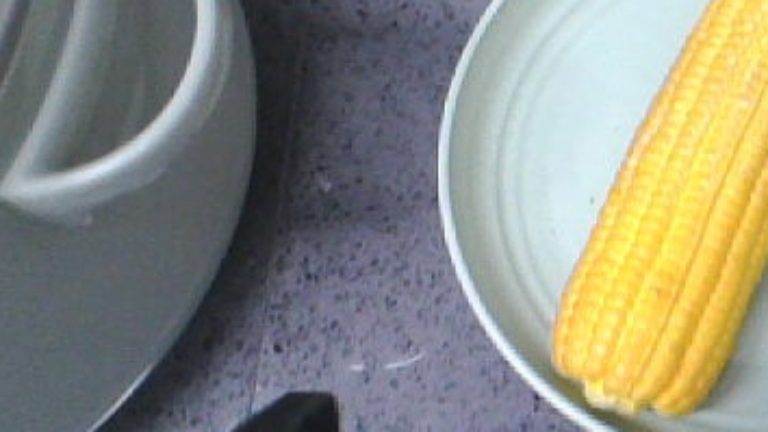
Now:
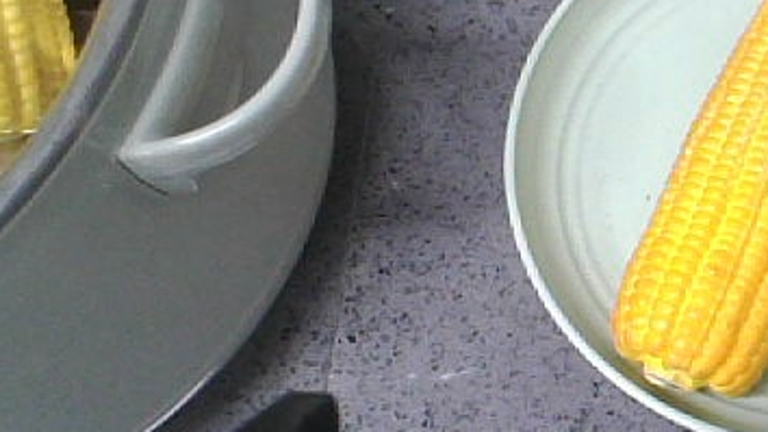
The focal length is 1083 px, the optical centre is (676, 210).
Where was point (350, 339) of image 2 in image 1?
[277, 349]
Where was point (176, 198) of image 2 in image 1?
[69, 232]
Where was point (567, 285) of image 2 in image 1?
[505, 298]
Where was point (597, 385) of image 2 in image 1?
[538, 399]
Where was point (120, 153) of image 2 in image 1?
[0, 191]
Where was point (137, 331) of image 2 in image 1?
[37, 363]
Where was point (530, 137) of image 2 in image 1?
[466, 138]
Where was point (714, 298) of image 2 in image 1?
[657, 321]
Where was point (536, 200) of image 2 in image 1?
[473, 206]
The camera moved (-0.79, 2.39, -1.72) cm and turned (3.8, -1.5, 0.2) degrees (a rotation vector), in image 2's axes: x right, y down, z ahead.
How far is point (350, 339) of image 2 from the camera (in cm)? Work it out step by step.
Match in image 1: (277, 349)
Lens distortion: small
With the camera's turn undone = (277, 349) rotated by (-3.8, 1.5, -0.2) degrees = (305, 422)
Shift in y = 422 - 339 = 83 px
Pixels from centre = 422 - 210 = 212 px
Depth = (focal length * move down - pixels from centre * move ahead) / shift = (1083 * 2.39 - 212 * (-1.72)) / 83 = (2588.37 - (-364.64)) / 83 = 2953.01 / 83 = 35.6 cm
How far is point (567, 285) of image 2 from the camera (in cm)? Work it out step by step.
Match in image 1: (505, 298)
Lens distortion: small
With the camera's turn undone = (505, 298) rotated by (-3.8, 1.5, -0.2) degrees = (533, 371)
Shift in y = 371 - 285 = 86 px
Pixels from centre = 371 - 210 = 161 px
Depth = (focal length * move down - pixels from centre * move ahead) / shift = (1083 * 2.39 - 161 * (-1.72)) / 86 = (2588.37 - (-276.92)) / 86 = 2865.29 / 86 = 33.3 cm
